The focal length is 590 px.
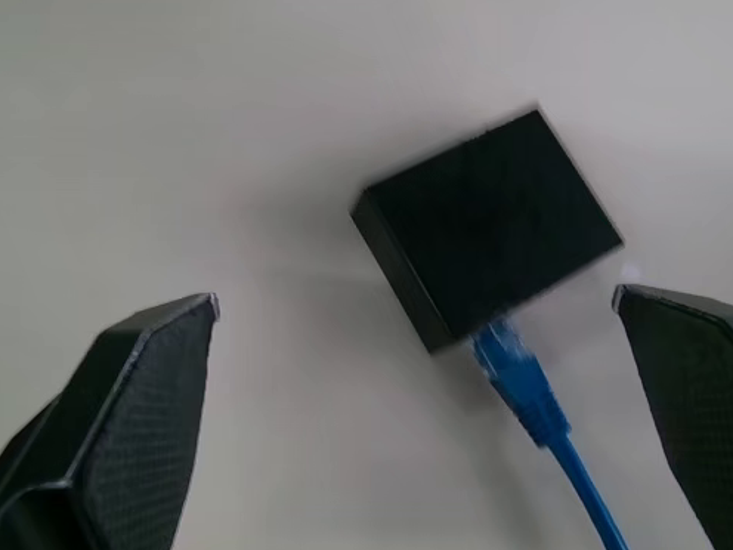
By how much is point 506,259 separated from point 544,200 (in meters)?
0.019

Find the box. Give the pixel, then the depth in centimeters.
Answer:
(489, 223), 14.0 centimeters

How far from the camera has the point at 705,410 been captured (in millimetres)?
77

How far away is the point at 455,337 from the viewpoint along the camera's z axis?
0.132 metres

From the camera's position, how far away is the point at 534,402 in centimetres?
13.6

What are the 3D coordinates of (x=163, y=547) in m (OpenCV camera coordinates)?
(-0.026, 0.035, 0.074)

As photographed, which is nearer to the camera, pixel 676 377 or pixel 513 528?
pixel 676 377

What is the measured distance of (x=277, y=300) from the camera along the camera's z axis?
135 mm

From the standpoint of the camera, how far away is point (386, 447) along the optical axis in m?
0.131

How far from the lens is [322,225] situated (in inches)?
5.70

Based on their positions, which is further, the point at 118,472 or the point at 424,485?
the point at 424,485

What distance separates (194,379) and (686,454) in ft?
0.236

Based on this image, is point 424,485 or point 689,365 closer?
point 689,365

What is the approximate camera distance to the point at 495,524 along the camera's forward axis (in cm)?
13.1

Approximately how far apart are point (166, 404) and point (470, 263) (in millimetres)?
81

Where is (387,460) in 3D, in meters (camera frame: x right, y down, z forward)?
(0.005, 0.041, 0.130)

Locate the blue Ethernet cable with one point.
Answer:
(549, 425)

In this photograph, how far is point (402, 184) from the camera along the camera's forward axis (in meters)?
0.140

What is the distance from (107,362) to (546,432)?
10.1 centimetres
